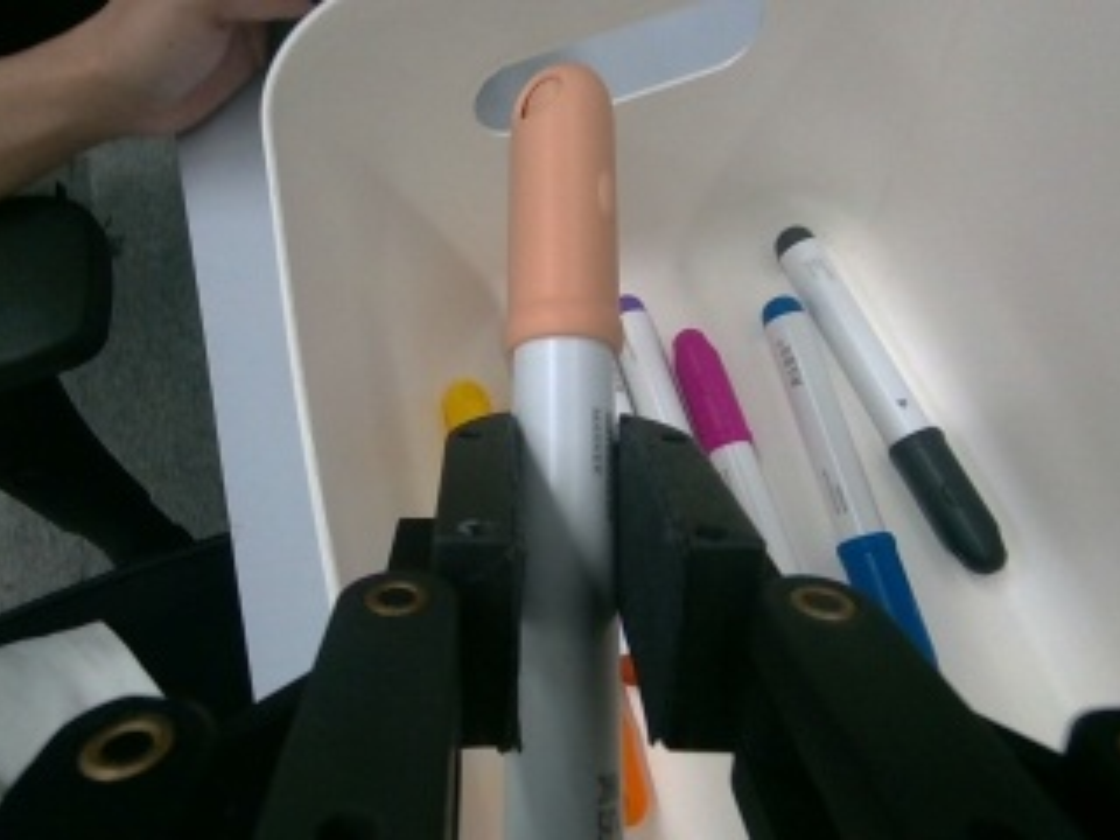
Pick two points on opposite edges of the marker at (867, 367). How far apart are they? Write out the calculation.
Actual size ≈ 13.1 cm
Endpoints: (785, 235), (993, 571)
Size in the image = √((993 − 785)² + (571 − 235)²) = 395 px
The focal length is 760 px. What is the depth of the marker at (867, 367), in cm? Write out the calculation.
Depth = focal length × actual size ÷ size in the image = 760 × 13.1 ÷ 395 = 25.2 cm
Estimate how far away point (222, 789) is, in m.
0.06
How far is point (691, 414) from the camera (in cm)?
26.3
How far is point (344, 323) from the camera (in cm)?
17.3
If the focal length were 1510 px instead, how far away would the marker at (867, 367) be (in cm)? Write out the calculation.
Depth = focal length × actual size ÷ size in the image = 1510 × 13.1 ÷ 395 = 50.1 cm
